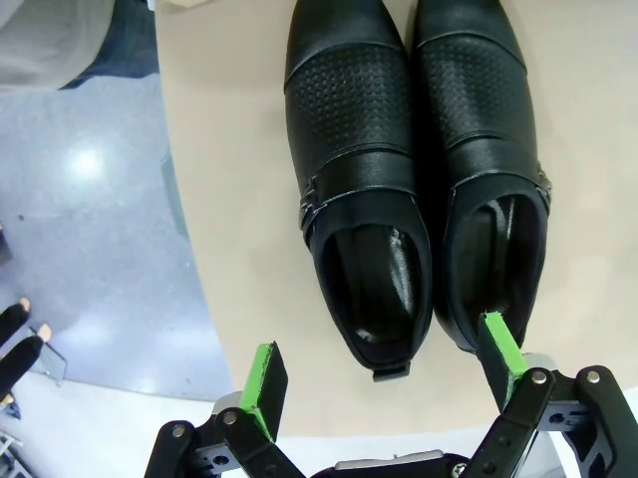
the spot at (x=128, y=460) observed depth: 200 cm.
the spot at (x=494, y=69) → the spot at (x=567, y=414) length: 20 cm.
depth of the spot at (x=85, y=309): 157 cm.
